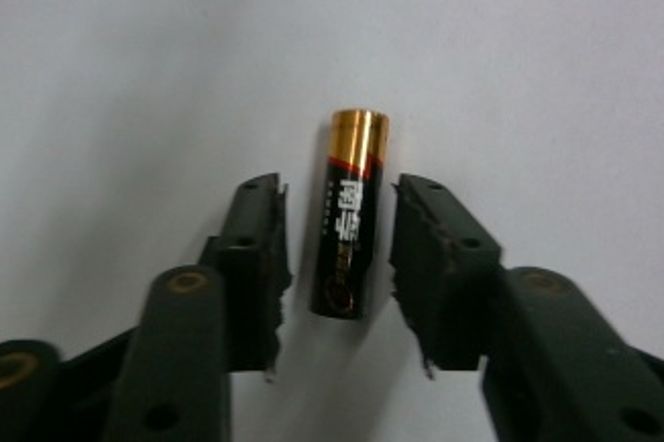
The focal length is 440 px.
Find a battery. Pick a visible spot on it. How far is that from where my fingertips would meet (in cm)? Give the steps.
Where the fingertips would meet: at (335, 227), depth ≈ 11.4 cm
Battery: at (359, 127), depth ≈ 10.6 cm
Ahead = object depth − fingertip depth = 10.6 − 11.4 = -0.8 cm
Right of the fingertips ≈ 0.5 cm
Down from the fingertips ≈ -2.4 cm
Distance = √(ahead² + right² + down²) = √((-0.8)² + 0.5² + (-2.4)²) = 2.6 cm
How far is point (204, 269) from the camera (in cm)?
7.2
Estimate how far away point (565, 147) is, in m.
0.12
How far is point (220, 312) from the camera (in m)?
0.06
